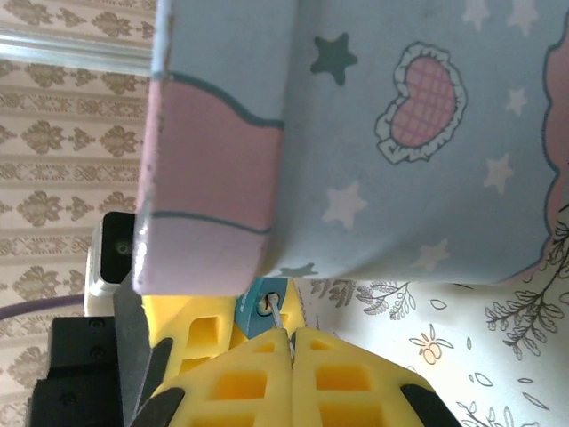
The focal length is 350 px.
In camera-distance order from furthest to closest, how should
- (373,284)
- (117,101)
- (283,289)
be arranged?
(117,101) → (373,284) → (283,289)

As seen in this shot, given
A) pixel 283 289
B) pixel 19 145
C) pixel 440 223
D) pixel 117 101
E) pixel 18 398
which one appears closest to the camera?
pixel 440 223

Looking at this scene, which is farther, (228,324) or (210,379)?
(228,324)

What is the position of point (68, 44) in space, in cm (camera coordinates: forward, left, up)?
(68.7, 43.9, 33.9)

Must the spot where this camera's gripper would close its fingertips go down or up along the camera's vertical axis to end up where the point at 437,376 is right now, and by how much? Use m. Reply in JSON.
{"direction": "down", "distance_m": 0.017}

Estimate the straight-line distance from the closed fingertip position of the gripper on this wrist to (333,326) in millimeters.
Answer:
89

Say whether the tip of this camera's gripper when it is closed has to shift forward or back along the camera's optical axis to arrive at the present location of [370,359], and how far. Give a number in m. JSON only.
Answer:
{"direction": "back", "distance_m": 0.021}

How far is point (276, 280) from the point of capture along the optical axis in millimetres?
104

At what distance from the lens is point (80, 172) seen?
26.95 inches

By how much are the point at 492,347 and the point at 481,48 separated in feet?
0.25

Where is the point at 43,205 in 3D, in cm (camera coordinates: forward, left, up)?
(65.3, 46.4, 1.4)

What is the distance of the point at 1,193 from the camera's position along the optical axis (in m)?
0.63

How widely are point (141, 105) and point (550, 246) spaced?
80.7 centimetres

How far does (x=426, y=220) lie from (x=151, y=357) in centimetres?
8.4

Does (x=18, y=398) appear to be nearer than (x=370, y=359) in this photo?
No

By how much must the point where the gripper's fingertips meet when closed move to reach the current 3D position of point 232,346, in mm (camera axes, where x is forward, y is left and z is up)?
(20, 19, -8)

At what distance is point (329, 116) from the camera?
54 millimetres

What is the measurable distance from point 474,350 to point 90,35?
2.734 ft

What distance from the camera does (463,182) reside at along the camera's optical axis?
0.06 m

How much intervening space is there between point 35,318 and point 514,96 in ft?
2.53

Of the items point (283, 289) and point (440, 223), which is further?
point (283, 289)

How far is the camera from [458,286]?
0.339 feet

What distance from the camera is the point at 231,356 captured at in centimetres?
7.5

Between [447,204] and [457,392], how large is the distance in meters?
0.07

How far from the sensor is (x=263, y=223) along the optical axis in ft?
0.18

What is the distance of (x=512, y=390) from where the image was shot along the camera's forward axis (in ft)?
0.29

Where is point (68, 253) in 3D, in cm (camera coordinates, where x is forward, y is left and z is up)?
(65.3, 41.4, -7.6)
